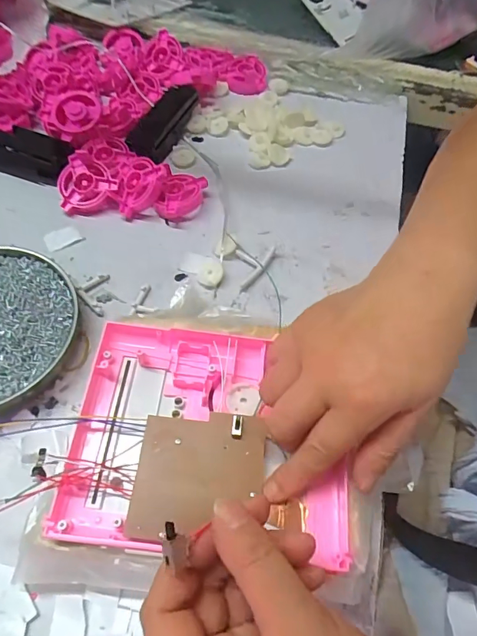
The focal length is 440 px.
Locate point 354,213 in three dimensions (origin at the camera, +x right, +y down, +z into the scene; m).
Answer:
(0.111, -0.100, 0.419)

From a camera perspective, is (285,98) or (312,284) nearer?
(312,284)

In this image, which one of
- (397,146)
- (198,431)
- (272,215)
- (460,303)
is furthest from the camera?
(397,146)

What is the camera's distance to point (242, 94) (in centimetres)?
51.3

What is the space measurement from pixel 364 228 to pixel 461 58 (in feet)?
1.13

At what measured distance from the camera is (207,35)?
0.53 meters

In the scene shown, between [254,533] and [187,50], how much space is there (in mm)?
549

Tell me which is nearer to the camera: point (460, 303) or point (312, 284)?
point (460, 303)

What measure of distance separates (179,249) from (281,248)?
9.1cm

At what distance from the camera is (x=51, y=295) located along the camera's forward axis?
1.096 ft

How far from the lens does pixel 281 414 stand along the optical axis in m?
0.25

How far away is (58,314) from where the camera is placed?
329 mm

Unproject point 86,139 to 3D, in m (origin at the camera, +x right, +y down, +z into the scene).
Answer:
(-0.152, -0.179, 0.438)

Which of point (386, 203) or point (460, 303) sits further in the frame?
point (386, 203)

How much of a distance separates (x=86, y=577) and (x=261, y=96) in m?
0.49

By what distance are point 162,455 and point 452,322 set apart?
17.9 centimetres

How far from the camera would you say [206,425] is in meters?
0.27

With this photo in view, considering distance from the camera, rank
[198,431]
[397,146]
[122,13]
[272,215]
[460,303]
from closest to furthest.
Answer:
[460,303] → [198,431] → [272,215] → [397,146] → [122,13]

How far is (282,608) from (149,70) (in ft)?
1.70

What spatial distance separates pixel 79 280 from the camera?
14.39 inches

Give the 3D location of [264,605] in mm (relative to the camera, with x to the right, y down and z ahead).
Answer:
(9, 104, 159)

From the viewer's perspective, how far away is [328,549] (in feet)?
0.80

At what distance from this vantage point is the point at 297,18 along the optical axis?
1.940 feet
